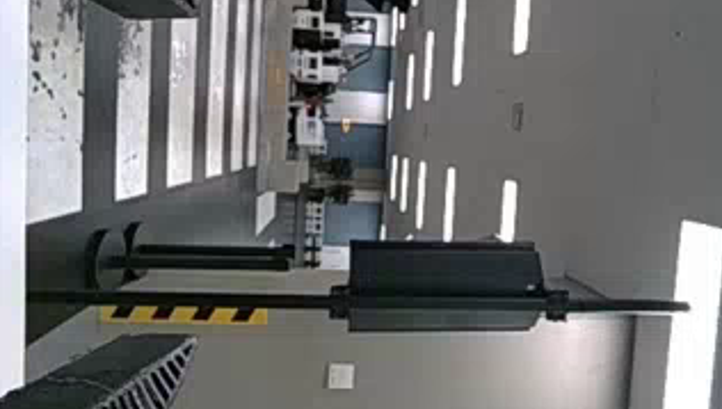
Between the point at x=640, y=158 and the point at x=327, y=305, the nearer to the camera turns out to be the point at x=327, y=305.
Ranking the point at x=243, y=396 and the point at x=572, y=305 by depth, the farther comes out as the point at x=243, y=396.
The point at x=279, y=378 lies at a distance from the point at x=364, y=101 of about 29.3 ft.
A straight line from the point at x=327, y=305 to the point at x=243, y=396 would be 3.4 ft long.
